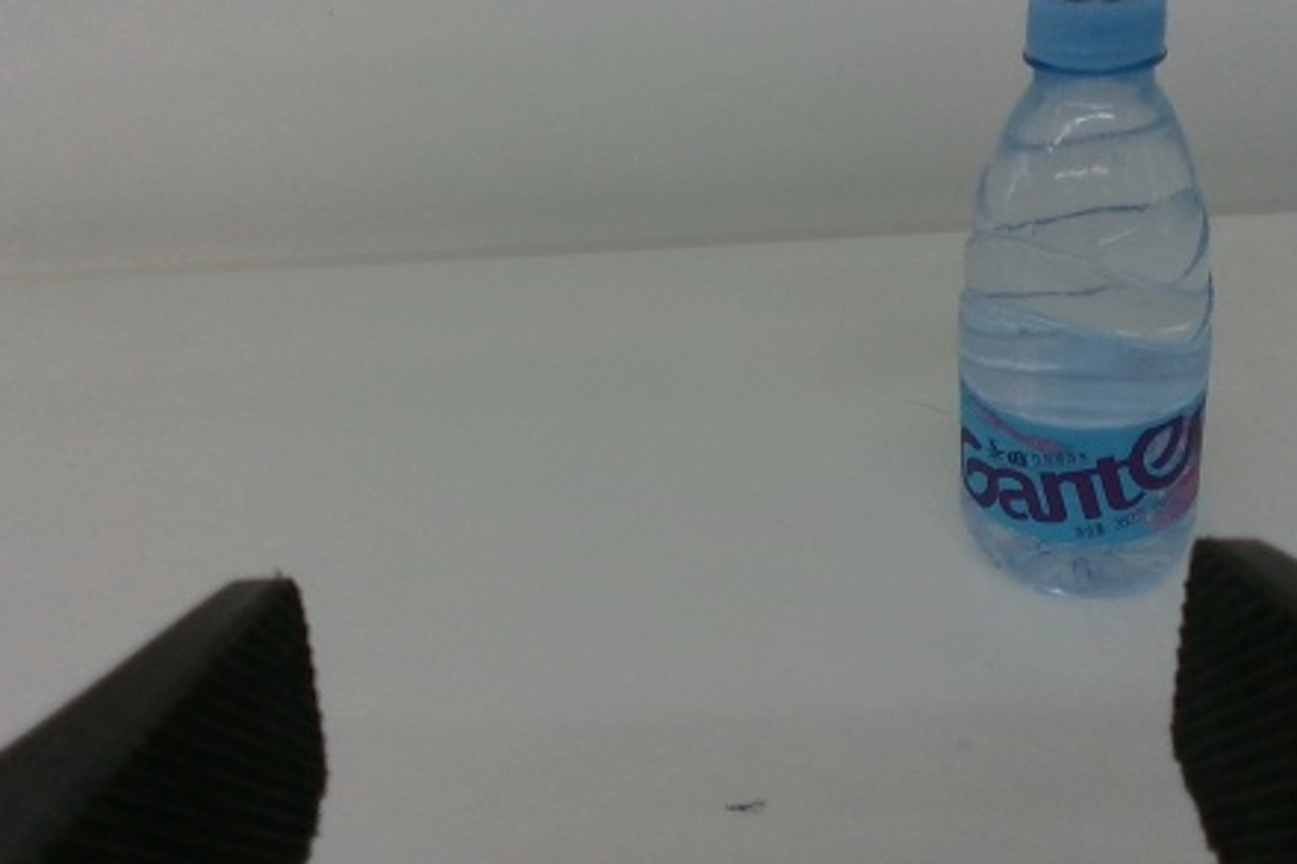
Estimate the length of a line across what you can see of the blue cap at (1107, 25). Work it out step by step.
True size ≈ 3.0 cm
Edges: (1027, 25), (1162, 25)
Apparent size = 1162 - 1027 = 135 px
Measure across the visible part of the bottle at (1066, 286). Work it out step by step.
True size ≈ 6.0 cm
Edges: (965, 286), (1210, 286)
Apparent size = 1210 - 965 = 245 px
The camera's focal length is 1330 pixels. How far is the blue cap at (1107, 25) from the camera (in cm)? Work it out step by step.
Distance from the camera = focal length × true size / apparent size = 1330 × 3.0 / 135 = 29.6 cm
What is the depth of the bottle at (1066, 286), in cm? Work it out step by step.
Distance from the camera = focal length × true size / apparent size = 1330 × 6.0 / 245 = 32.6 cm
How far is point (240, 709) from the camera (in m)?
0.10
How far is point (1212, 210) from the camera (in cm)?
65.4
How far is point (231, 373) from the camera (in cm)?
54.0
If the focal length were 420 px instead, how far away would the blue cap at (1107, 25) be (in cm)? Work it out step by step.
Distance from the camera = focal length × true size / apparent size = 420 × 3.0 / 135 = 9.3 cm
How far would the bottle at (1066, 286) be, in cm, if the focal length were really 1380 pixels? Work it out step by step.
Distance from the camera = focal length × true size / apparent size = 1380 × 6.0 / 245 = 33.8 cm
